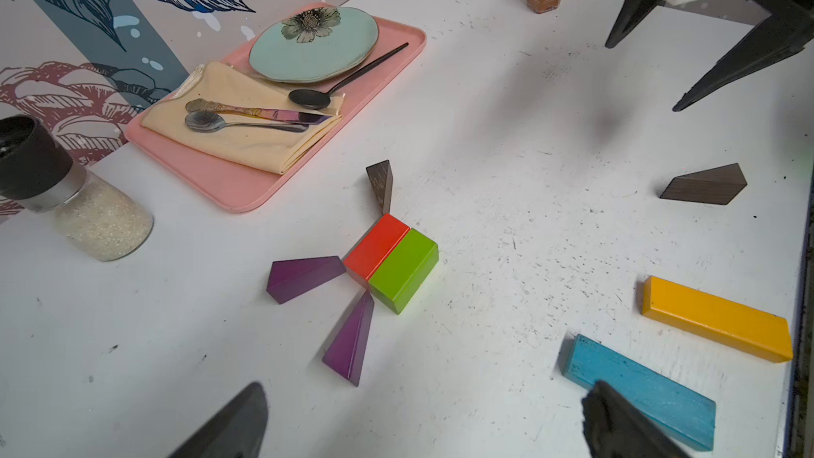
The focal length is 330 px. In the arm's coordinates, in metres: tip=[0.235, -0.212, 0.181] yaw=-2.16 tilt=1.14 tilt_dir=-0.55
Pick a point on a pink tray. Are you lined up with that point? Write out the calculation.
Pink tray: pixel (238, 186)
Spot straight below the gripper: (446, 447)
Error right in the picture ~ -0.229 m
Error up in the picture ~ 0.234 m
Picture right, in the arm's axes = (cos(yaw), sin(yaw)) = (cos(-2.16), sin(-2.16)) = (-0.556, -0.831)
Picture up, in the arm's axes = (-sin(yaw), cos(yaw)) = (0.831, -0.556)
Move = error right * picture right + error up * picture up = -0.229 * (-0.556, -0.831) + 0.234 * (0.831, -0.556) = (0.322, 0.060) m
New position = tip + move = (0.235, -0.212) + (0.322, 0.060) = (0.557, -0.152) m
Length of the move = sqrt(0.322**2 + 0.060**2) = 0.328 m
Lined up (within 0.02 m)? 0.328 >= 0.02, so no
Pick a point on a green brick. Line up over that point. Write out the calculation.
Green brick: pixel (395, 282)
Spot straight below the gripper: (446, 447)
Error right in the picture ~ -0.036 m
Error up in the picture ~ 0.103 m
Picture right, in the arm's axes = (cos(yaw), sin(yaw)) = (cos(-2.16), sin(-2.16)) = (-0.556, -0.831)
Picture up, in the arm's axes = (-sin(yaw), cos(yaw)) = (0.831, -0.556)
Move = error right * picture right + error up * picture up = -0.036 * (-0.556, -0.831) + 0.103 * (0.831, -0.556) = (0.106, -0.027) m
New position = tip + move = (0.235, -0.212) + (0.106, -0.027) = (0.341, -0.239) m
Length of the move = sqrt(0.106**2 + (-0.027)**2) = 0.109 m
Already lined up (within 0.02 m)? 0.109 >= 0.02, so no
